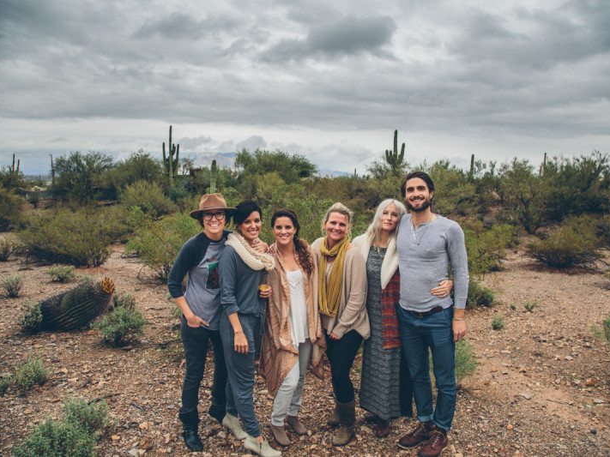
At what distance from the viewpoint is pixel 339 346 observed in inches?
138

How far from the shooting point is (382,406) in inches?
141

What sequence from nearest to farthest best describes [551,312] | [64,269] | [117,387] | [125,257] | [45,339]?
[117,387], [45,339], [551,312], [64,269], [125,257]

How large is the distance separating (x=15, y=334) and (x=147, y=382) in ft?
8.13

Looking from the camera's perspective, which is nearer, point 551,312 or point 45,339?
point 45,339

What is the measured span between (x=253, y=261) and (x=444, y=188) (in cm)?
1880

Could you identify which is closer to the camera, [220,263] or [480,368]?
[220,263]

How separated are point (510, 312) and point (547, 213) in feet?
42.7

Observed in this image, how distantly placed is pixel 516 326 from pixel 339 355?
4.65 meters

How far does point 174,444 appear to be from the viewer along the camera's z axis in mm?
3596

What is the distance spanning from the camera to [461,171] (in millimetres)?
25122

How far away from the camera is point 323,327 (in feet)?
11.7

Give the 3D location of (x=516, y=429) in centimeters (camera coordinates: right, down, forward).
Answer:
(188, 179, 392)

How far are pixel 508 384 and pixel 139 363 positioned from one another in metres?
4.17

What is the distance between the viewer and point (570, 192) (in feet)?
60.5

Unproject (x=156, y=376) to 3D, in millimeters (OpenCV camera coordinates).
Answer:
(-1598, 1599, 4839)

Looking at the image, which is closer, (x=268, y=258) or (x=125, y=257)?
(x=268, y=258)

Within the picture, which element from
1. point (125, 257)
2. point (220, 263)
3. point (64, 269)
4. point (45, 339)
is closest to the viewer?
point (220, 263)

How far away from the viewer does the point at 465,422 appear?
13.3 ft

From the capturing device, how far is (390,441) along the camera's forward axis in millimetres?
3665

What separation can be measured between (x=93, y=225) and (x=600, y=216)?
1837 centimetres

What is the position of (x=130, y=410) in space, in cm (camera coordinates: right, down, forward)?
(-159, 167, 412)

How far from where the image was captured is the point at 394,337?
11.4ft
